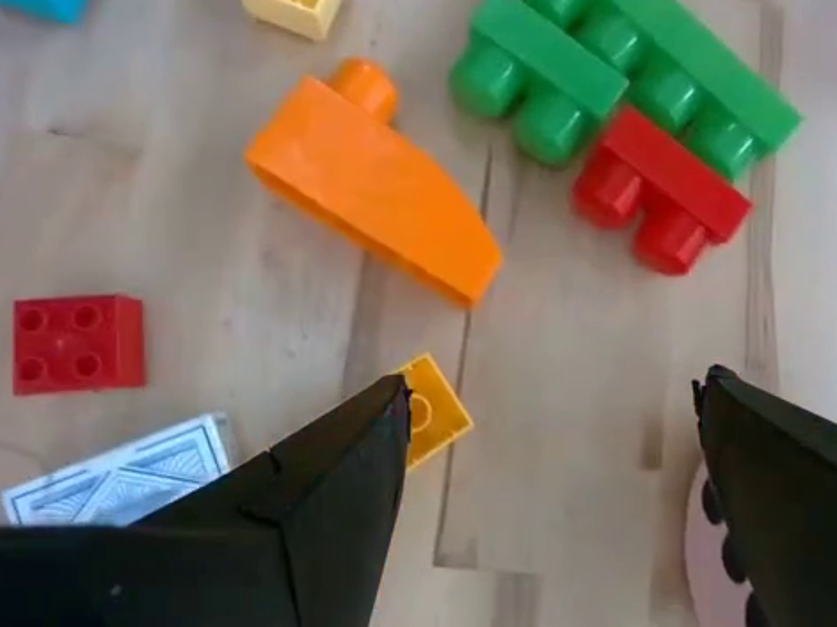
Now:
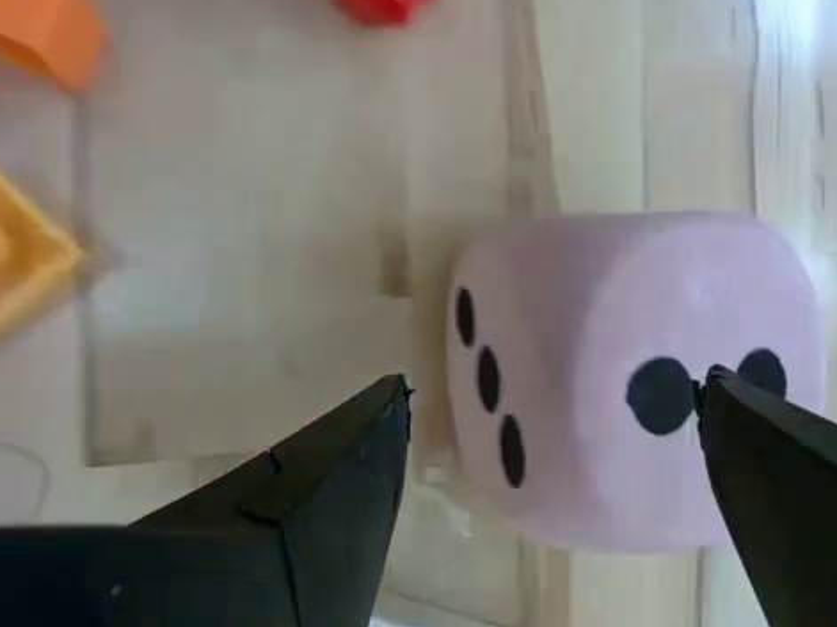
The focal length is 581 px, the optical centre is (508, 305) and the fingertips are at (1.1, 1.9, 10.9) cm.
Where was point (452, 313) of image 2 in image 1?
[697, 493]
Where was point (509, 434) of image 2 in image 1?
[752, 606]
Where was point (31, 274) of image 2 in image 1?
[448, 436]
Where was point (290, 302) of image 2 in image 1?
[576, 466]
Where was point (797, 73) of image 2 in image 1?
out of view
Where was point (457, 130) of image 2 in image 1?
[707, 348]
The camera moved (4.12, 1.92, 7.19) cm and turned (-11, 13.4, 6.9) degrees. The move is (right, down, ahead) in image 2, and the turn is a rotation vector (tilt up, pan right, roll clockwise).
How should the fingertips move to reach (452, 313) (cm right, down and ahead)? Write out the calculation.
Same point in image 1: (697, 493)
Lens distortion: small
Corrected for the turn = (697, 493) rotated by (11, -13.4, -6.9) degrees = (563, 356)
Shift in x = 563 - 452 = 111 px
Pixels from centre = 563 - 508 = 55 px
Depth = (focal length · move right - pixels from centre · move ahead) / shift = (581 · 4.12 - 55 · 7.19) / 111 = (2393.72 - 395.45) / 111 = 1998.27 / 111 = 18.0 cm
Right of the camera = (x - centre x) · depth / focal length = (452 - 508) · 18.0 / 581 = -1.7 cm
Down from the camera = (y - centre y) · depth / focal length = (313 - 305) · 18.0 / 581 = 0.2 cm
Offset = (right, down, depth) - fingertips = (-1.7, 0.2, 18.0) - (1.1, 1.9, 10.9) = (-2.8, -1.7, 7.1) cm
Would the fingertips close on that exact spot? no
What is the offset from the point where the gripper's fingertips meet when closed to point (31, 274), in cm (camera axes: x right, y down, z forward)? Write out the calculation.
Same point in image 1: (448, 436)
Lens distortion: small
Corrected for the turn = (448, 436) rotated by (11, -13.4, -6.9) degrees = (318, 340)
Shift in x = 318 - 31 = 287 px
Pixels from centre = 318 - 508 = -190 px
Depth = (focal length · move right - pixels from centre · move ahead) / shift = (581 · 4.12 - (-190) · 7.19) / 287 = (2393.72 - (-1366.1)) / 287 = 3759.82 / 287 = 13.1 cm
Right of the camera = (x - centre x) · depth / focal length = (31 - 508) · 13.1 / 581 = -10.8 cm
Down from the camera = (y - centre y) · depth / focal length = (274 - 305) · 13.1 / 581 = -0.7 cm
Offset = (right, down, depth) - fingertips = (-10.8, -0.7, 13.1) - (1.1, 1.9, 10.9) = (-11.9, -2.6, 2.2) cm
Would the fingertips close on that exact spot? no
